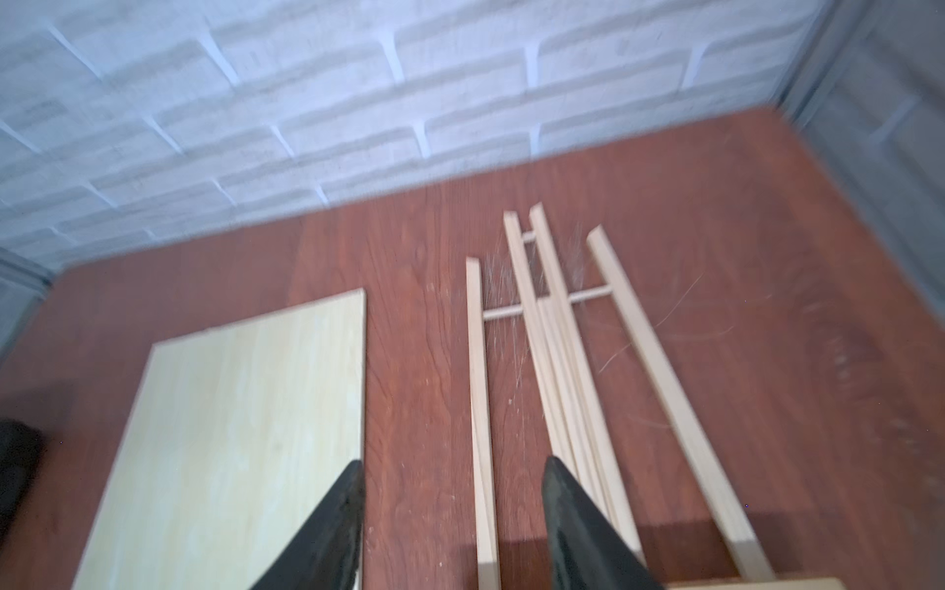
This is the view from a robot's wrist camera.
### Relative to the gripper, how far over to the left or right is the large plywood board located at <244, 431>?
Left 0.225 meters

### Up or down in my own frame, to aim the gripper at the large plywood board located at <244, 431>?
Down

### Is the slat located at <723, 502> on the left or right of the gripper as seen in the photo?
Right

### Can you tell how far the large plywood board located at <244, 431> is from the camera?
0.345 meters

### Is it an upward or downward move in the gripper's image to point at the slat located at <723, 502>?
Down

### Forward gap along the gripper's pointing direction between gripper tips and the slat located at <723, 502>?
0.079 meters

